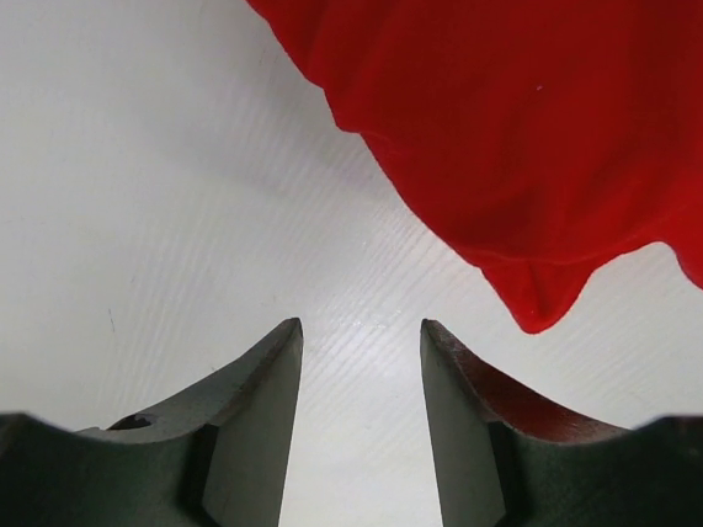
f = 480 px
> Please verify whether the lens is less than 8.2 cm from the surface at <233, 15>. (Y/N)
N
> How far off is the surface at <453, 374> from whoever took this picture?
9.7 cm
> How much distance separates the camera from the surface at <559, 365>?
22.0 cm
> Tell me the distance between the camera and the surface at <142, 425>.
7.0 cm
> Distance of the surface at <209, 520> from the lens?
6.5 cm
